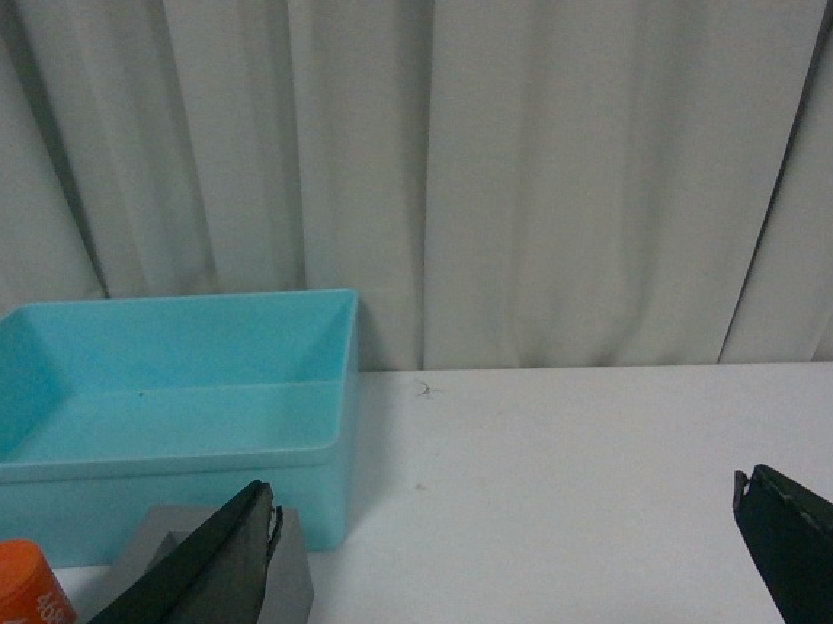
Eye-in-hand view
If my eyes are on the square-recess cube at pixel 285,584 and I'm where the camera is, should I glance right or left to spot the cylinder at pixel 16,604?
=> Left
Starting at the square-recess cube at pixel 285,584 in the picture, which horizontal direction leads toward the cylinder at pixel 16,604, right or left?
=> Left
